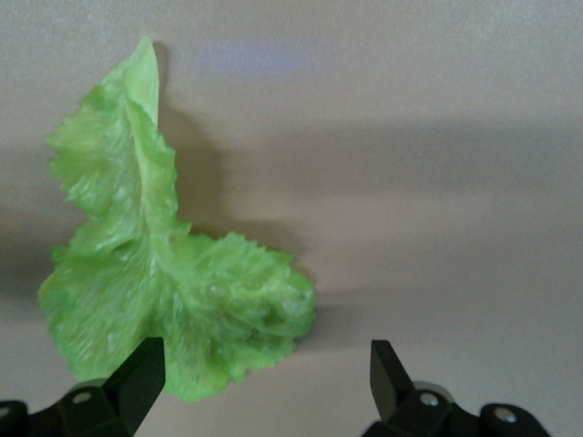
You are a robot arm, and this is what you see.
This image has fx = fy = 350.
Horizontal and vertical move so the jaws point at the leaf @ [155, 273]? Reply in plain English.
In its own frame, the gripper should go toward the leaf @ [155, 273] by 5.2cm left and 3.6cm up.
